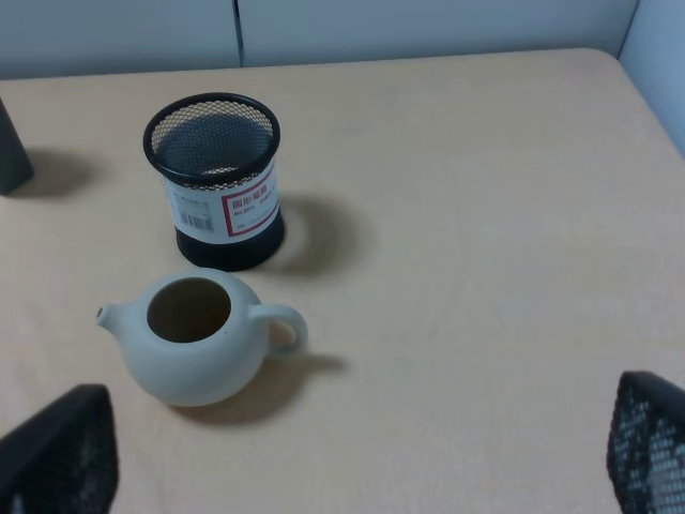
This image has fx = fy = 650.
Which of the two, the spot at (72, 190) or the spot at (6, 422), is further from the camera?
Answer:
the spot at (72, 190)
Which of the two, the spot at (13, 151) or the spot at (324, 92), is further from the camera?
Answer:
the spot at (324, 92)
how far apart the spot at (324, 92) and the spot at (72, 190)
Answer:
255 mm
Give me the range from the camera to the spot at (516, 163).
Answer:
577 mm
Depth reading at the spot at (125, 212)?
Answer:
539 mm
